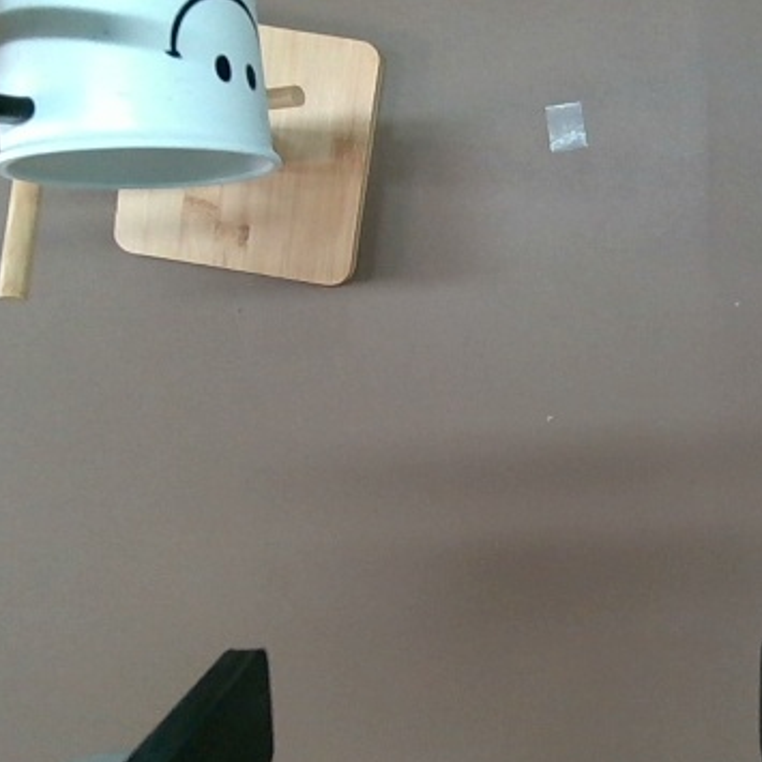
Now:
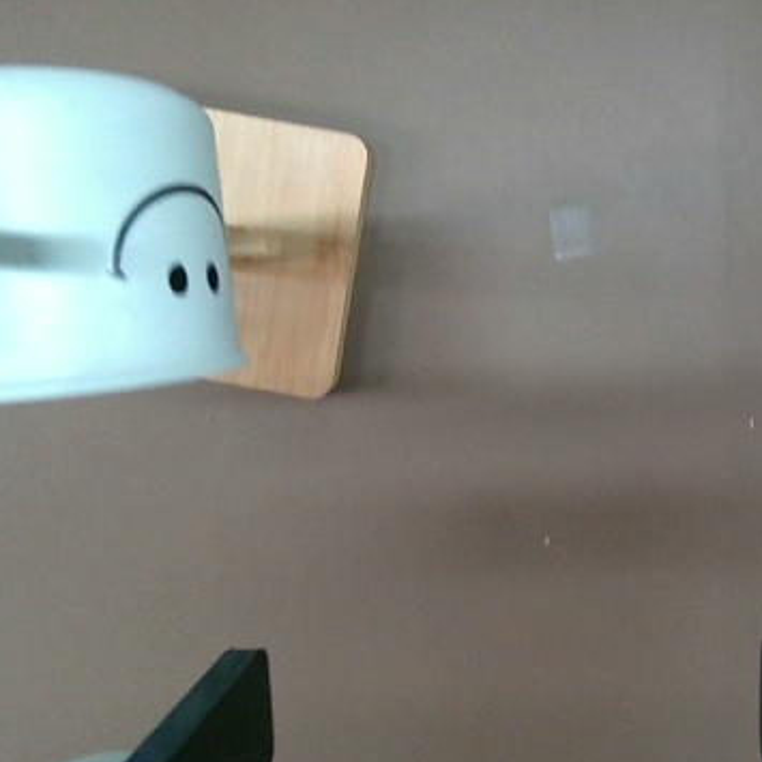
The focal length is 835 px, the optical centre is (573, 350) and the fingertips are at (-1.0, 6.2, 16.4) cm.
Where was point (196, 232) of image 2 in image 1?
[237, 35]
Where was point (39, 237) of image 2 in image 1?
[112, 15]
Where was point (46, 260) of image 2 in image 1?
[116, 35]
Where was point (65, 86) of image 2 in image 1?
out of view
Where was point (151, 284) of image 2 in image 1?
[201, 65]
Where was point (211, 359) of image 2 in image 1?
[249, 143]
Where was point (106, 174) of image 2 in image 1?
out of view
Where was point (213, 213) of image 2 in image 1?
[250, 26]
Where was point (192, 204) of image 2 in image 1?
[235, 11]
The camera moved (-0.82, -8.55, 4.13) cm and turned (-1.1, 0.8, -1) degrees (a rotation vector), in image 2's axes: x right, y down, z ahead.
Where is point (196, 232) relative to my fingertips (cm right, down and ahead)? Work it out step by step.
Same point in image 1: (237, 35)
Lens distortion: small
With the camera's turn undone = (237, 35) rotated by (1.1, -0.8, 1) degrees = (227, 9)
Parallax in y = 9 - 232 = -223 px
Pixels from centre = 9 - 350 = -341 px
Depth = (focal length * move down - pixels from centre * move ahead) / parallax = (835 * (-8.55) - (-341) * 4.13) / (-223) = (-7139.25 - (-1408.33)) / (-223) = -5730.92 / (-223) = 25.7 cm
Right of the camera = (x - centre x) * depth / focal length = (196 - 573) * 25.7 / 835 = -11.6 cm
Down from the camera = (y - centre y) * depth / focal length = (232 - 350) * 25.7 / 835 = -3.6 cm
From the fingertips = (right, down, depth) - fingertips = (-11.6, -3.6, 25.7) - (-1.0, 6.2, 16.4) = (-10.6, -9.8, 9.3) cm
Is that point where the fingertips would close? no
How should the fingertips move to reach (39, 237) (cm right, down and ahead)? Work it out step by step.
Same point in image 1: (112, 15)
Lens distortion: small
With the camera's turn undone = (112, 15) rotated by (1.1, -0.8, 1) degrees = (99, -15)
Parallax in y = -15 - 237 = -252 px
Pixels from centre = -15 - 350 = -365 px
Depth = (focal length * move down - pixels from centre * move ahead) / parallax = (835 * (-8.55) - (-365) * 4.13) / (-252) = (-7139.25 - (-1507.45)) / (-252) = -5631.8 / (-252) = 22.3 cm
Right of the camera: about -14.4 cm
Down from the camera: about -3.1 cm
From the fingertips = (right, down, depth) - fingertips = (-14.4, -3.1, 22.3) - (-1.0, 6.2, 16.4) = (-13.4, -9.3, 5.9) cm
Is that point where the fingertips would close? no
